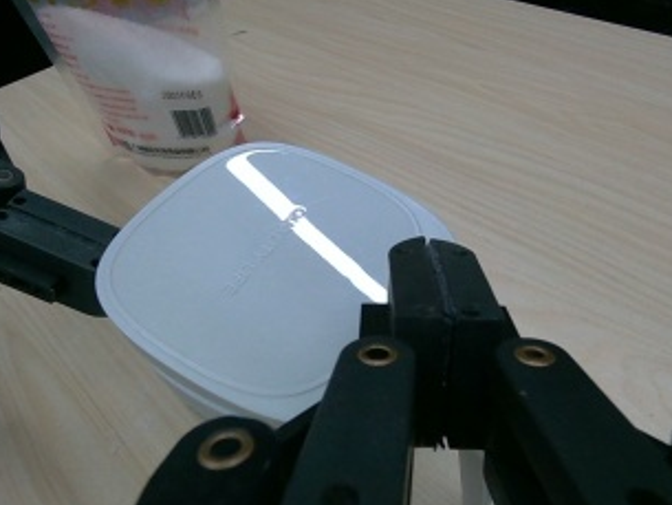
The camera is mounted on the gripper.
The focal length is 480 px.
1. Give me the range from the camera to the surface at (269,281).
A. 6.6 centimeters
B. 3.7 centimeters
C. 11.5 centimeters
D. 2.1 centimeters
C
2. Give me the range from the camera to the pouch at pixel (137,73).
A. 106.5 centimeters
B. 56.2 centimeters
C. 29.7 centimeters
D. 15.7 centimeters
C
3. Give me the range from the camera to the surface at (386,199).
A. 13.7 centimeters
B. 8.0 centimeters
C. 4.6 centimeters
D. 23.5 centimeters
A
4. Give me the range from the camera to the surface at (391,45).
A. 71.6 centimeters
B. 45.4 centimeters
B
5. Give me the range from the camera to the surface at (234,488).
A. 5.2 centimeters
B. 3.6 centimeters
A
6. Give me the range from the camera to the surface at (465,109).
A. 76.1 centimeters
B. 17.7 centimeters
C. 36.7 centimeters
C
